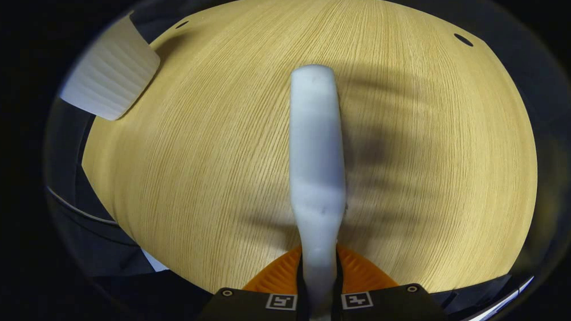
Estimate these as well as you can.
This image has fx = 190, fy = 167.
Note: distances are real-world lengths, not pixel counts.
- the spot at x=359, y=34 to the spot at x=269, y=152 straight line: 24.3 cm
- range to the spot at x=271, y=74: 20.4 cm
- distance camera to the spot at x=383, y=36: 18.6 cm
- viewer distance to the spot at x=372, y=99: 17.0 cm
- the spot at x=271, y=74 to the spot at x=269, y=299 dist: 24.3 cm
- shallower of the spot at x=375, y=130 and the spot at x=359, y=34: The spot at x=375, y=130
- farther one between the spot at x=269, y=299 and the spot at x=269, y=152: The spot at x=269, y=152
